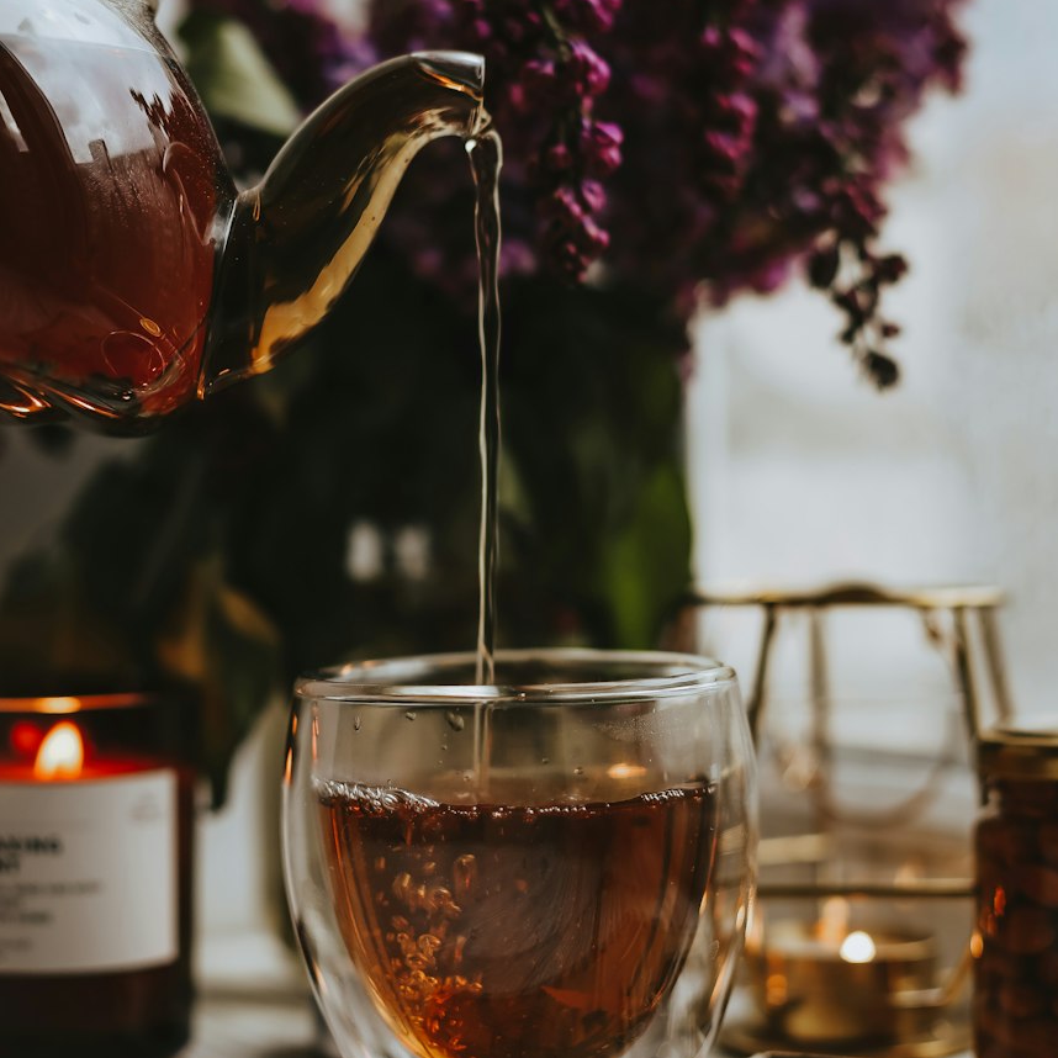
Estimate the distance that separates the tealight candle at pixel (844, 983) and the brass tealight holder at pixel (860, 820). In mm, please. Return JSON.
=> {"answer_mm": 95}
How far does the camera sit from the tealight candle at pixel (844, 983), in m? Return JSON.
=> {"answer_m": 0.680}
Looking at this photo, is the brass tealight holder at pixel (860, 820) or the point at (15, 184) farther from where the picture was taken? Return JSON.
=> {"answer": "brass tealight holder at pixel (860, 820)"}
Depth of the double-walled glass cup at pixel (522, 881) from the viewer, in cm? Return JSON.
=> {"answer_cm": 55.8}
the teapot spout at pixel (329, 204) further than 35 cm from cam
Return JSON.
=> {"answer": true}
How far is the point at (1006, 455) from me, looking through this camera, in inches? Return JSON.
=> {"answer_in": 31.3}
